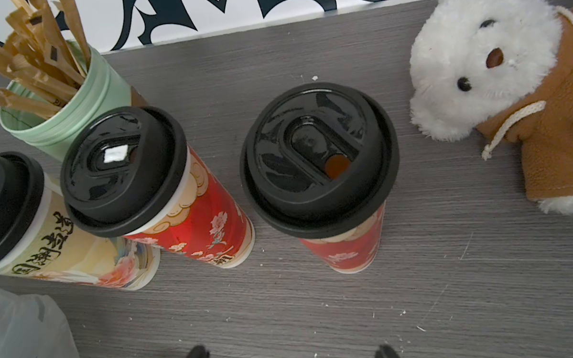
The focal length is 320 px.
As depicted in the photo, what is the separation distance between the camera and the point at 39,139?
11.74 inches

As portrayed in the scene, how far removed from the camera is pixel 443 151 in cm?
33.2

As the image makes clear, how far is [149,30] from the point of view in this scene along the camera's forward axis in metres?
0.577

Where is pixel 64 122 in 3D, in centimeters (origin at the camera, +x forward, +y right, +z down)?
(29.3, -19.7, -4.7)

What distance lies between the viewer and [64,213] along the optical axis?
26.1cm

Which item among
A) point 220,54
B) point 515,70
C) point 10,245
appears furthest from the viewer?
point 220,54

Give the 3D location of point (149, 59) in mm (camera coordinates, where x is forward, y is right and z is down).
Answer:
(548, -230, -187)

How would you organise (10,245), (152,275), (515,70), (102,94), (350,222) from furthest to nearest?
(152,275) > (102,94) > (515,70) > (10,245) > (350,222)

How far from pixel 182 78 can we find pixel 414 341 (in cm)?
45.7

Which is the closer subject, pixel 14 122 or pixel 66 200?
pixel 66 200

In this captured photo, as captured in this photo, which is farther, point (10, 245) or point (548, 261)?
point (548, 261)

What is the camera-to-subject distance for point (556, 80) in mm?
247

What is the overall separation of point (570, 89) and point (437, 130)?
0.109m

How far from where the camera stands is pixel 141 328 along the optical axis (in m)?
0.354

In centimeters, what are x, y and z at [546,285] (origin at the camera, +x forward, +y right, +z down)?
(25.8, 21.5, 8.2)

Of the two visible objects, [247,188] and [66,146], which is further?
[66,146]

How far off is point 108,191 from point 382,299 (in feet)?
0.778

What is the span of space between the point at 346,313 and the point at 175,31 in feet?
1.700

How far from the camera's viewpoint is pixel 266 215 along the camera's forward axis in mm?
175

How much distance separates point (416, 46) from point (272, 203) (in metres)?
0.237

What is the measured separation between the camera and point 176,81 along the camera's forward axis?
1.680ft

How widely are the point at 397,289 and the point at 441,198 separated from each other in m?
0.095

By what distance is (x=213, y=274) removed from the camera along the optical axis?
354 millimetres
